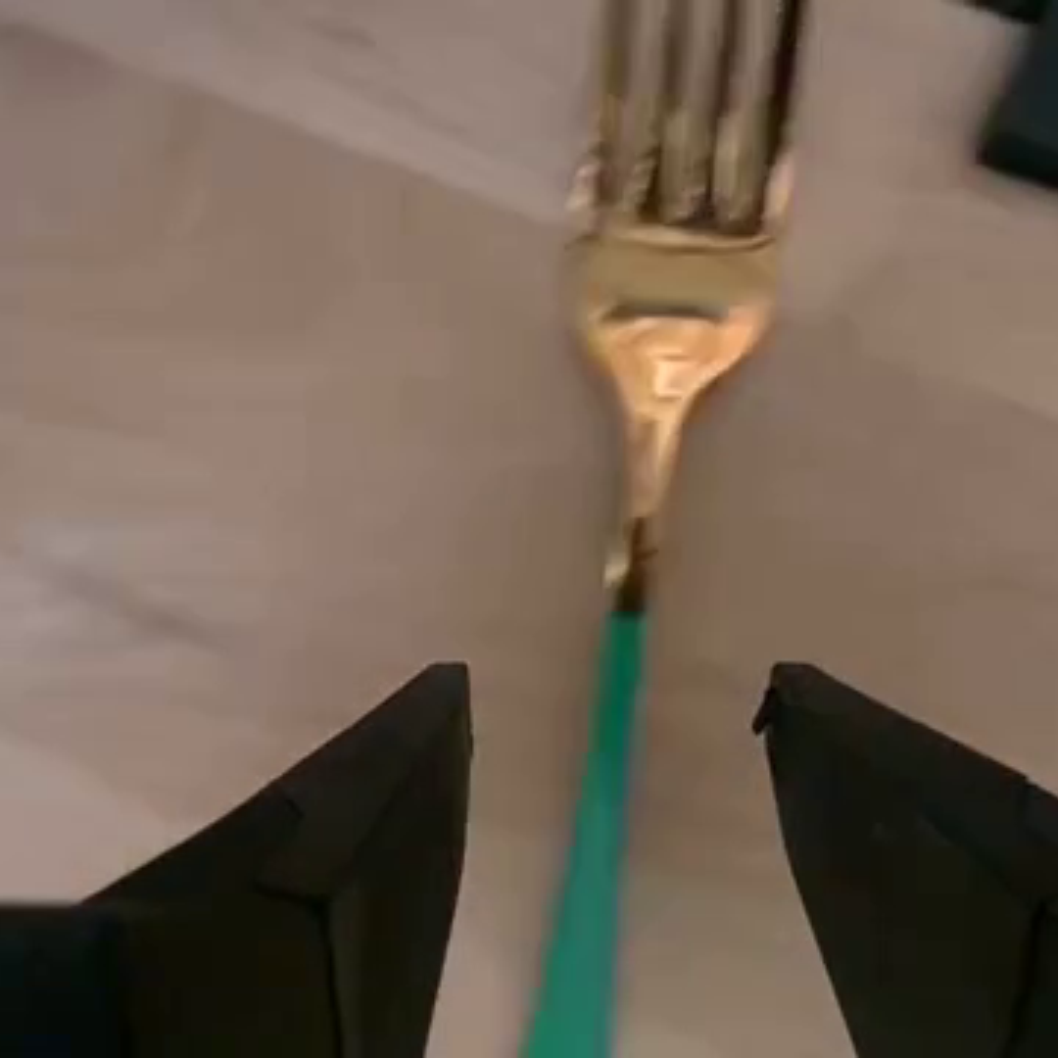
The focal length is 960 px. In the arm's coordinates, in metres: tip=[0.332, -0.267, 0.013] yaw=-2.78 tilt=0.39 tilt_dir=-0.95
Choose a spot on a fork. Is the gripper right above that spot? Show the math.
Fork: pixel (680, 180)
Going straight down, the gripper lands at: (638, 684)
Gap right in the image: about 0.006 m
Gap up in the image: about 0.066 m
Image right, in the arm's axes = (cos(yaw), sin(yaw)) = (cos(-2.78), sin(-2.78)) = (-0.935, -0.354)
Image up, in the arm's axes = (-sin(yaw), cos(yaw)) = (0.354, -0.935)
Move = gap right * image right + gap up * image up = 0.006 * (-0.935, -0.354) + 0.066 * (0.354, -0.935) = (0.018, -0.064) m
New position = tip + move = (0.332, -0.267) + (0.018, -0.064) = (0.350, -0.331) m
Length of the move = sqrt(0.018^2 + (-0.064)^2) = 0.066 m
Lined up (within 0.02 m)? 0.066 >= 0.02, so no
